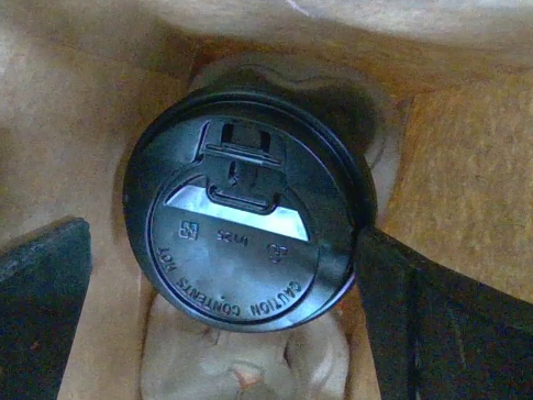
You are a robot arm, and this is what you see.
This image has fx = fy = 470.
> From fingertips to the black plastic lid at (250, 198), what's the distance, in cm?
~1.5 centimetres
